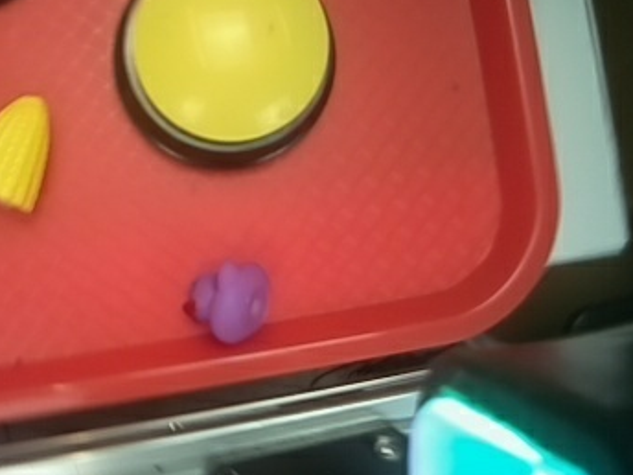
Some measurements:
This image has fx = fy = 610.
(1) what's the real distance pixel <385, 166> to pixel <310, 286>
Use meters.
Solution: 0.058 m.
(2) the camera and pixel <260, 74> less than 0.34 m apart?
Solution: Yes.
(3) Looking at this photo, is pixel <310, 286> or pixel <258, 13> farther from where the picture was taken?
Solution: Pixel <310, 286>.
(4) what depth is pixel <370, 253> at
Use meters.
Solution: 0.259 m.
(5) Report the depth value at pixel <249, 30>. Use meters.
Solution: 0.211 m.
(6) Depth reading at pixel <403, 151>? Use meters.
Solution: 0.262 m.
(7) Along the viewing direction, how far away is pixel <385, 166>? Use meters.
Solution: 0.260 m.
